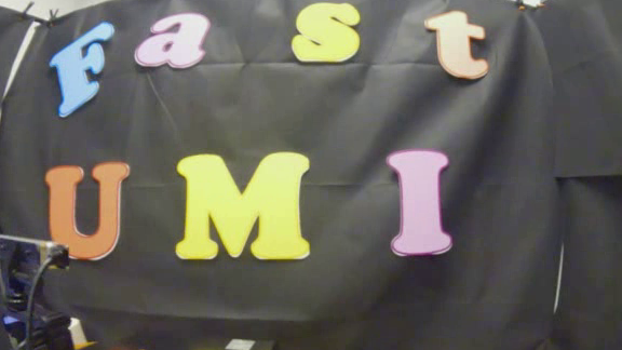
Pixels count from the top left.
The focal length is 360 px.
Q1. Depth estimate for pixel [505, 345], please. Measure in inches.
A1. Maybe 30.4 in.

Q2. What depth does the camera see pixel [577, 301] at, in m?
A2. It's about 0.671 m away.

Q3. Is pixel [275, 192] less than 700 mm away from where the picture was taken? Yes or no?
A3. No

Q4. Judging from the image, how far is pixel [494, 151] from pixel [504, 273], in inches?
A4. Approximately 15.4 in.

